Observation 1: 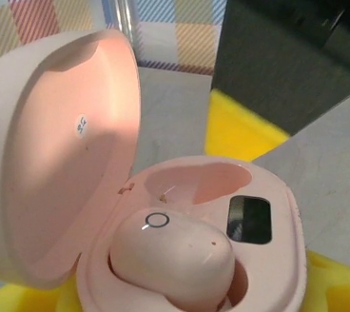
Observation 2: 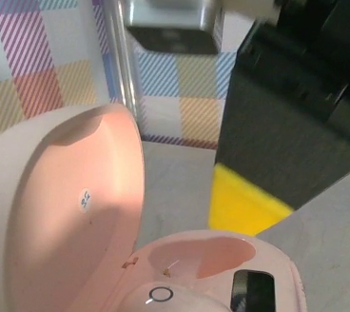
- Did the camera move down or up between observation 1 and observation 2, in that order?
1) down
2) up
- 2
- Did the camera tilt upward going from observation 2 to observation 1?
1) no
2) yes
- 1
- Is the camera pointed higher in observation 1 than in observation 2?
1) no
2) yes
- 1
